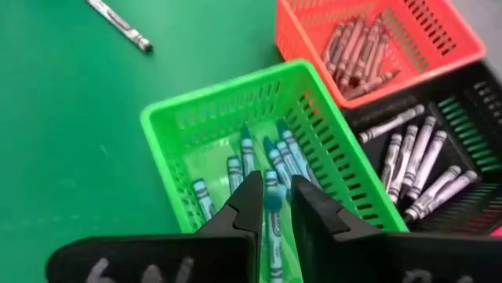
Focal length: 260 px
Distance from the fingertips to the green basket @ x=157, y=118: eighty-three millimetres.
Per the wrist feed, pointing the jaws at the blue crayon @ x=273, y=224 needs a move down.
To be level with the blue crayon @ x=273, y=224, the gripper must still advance sixty-four millimetres.
